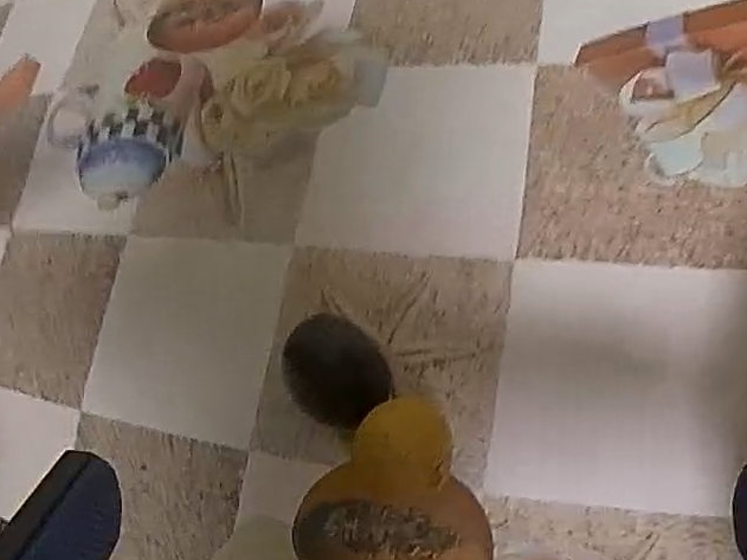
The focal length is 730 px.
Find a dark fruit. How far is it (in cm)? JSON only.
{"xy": [336, 368], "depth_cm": 17.2}
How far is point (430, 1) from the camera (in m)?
0.235
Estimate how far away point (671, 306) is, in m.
0.176
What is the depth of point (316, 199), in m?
0.219
